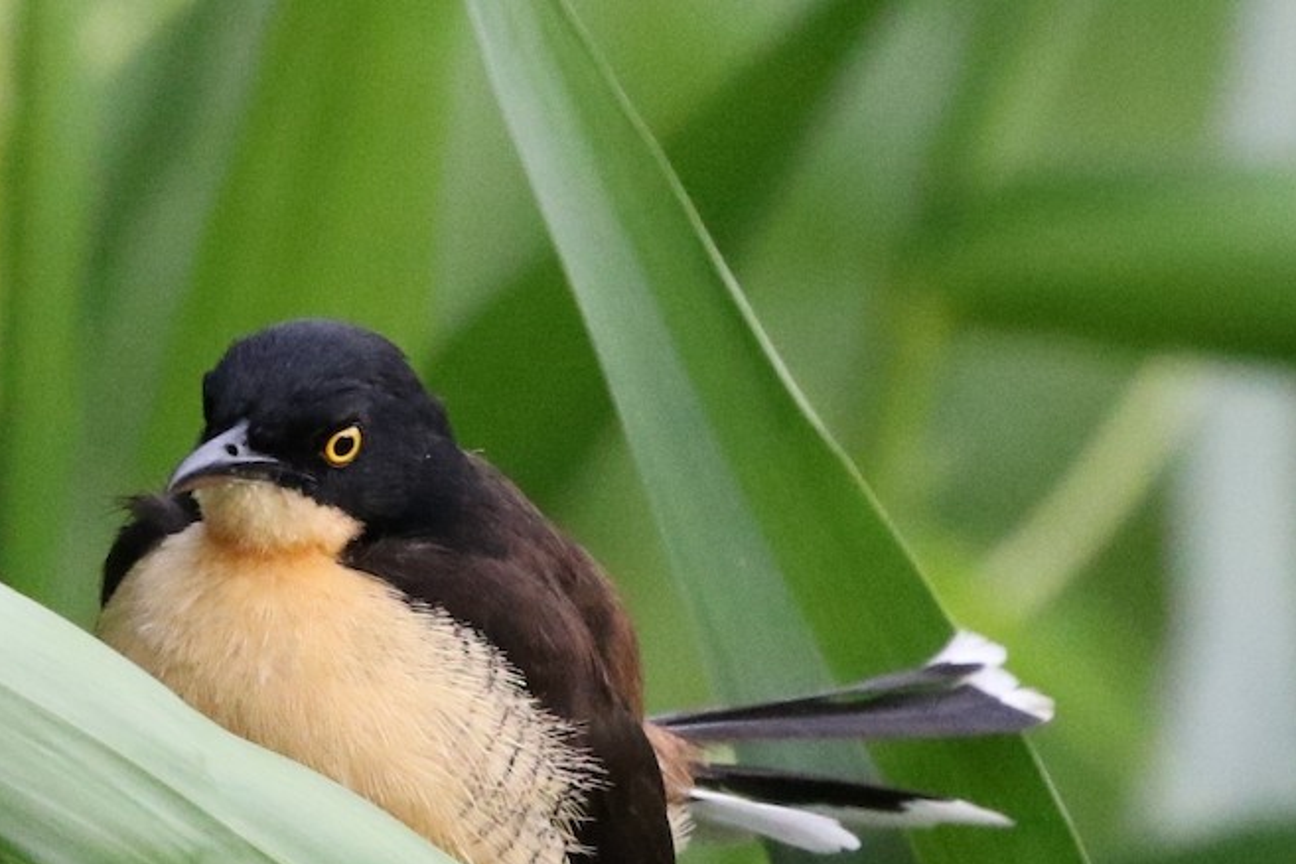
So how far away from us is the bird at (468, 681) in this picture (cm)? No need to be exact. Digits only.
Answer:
38
